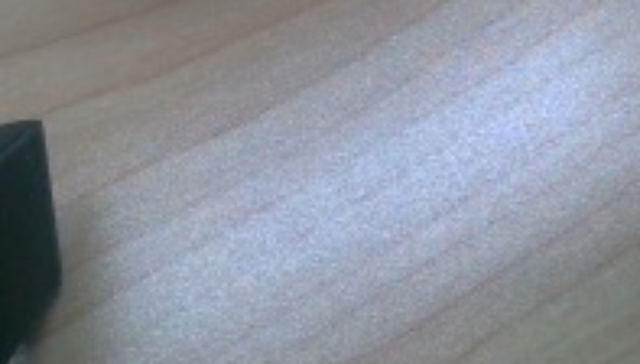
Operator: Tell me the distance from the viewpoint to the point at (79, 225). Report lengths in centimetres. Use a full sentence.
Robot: Looking through the camera, the point at (79, 225) is about 11.1 centimetres away.
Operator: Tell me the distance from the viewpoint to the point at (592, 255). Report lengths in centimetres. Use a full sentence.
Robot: Looking through the camera, the point at (592, 255) is about 11.5 centimetres away.
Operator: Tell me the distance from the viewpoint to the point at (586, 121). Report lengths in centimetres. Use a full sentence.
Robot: Looking through the camera, the point at (586, 121) is about 12.0 centimetres away.
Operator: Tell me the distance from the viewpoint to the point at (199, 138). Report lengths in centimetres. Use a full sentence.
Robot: Looking through the camera, the point at (199, 138) is about 12.3 centimetres away.
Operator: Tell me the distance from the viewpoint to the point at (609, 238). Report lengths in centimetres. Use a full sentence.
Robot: Looking through the camera, the point at (609, 238) is about 11.6 centimetres away.
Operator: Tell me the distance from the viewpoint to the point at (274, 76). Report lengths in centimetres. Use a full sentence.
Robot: Looking through the camera, the point at (274, 76) is about 12.7 centimetres away.
